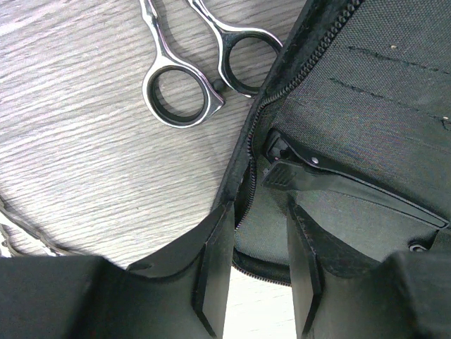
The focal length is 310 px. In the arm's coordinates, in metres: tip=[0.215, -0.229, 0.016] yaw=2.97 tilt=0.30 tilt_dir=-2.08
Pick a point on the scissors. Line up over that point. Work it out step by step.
Scissors: at (228, 33)
Where the gripper would land: (257, 203)
Offset right in the picture: about -0.010 m
Offset up in the picture: about 0.080 m
Picture right, in the arm's axes = (cos(yaw), sin(yaw)) = (cos(2.97), sin(2.97)) = (-0.985, 0.171)
Picture up, in the arm's axes = (-sin(yaw), cos(yaw)) = (-0.171, -0.985)
Move = offset right * picture right + offset up * picture up = -0.010 * (-0.985, 0.171) + 0.080 * (-0.171, -0.985) = (-0.004, -0.081) m
New position = tip + move = (0.215, -0.229) + (-0.004, -0.081) = (0.211, -0.310) m
Length of the move = sqrt((-0.004)^2 + (-0.081)^2) = 0.081 m
Lined up already (within 0.02 m)? 0.081 >= 0.02, so no
